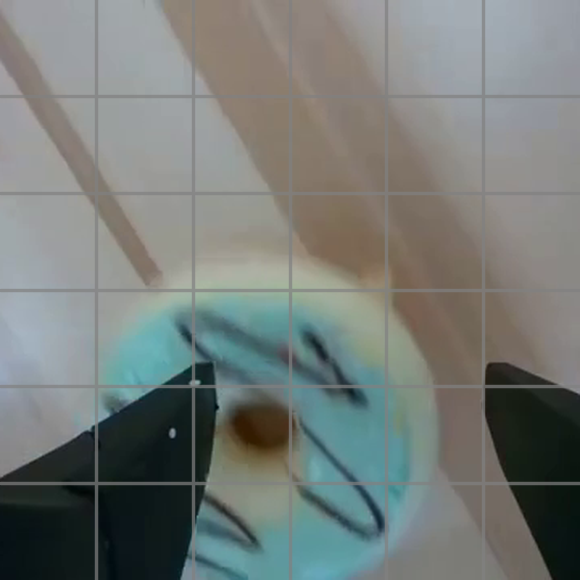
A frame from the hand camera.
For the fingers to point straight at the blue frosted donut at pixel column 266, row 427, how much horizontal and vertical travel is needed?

1.8 centimetres left, 1.2 centimetres down

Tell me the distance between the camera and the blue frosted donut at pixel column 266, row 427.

~11.5 centimetres

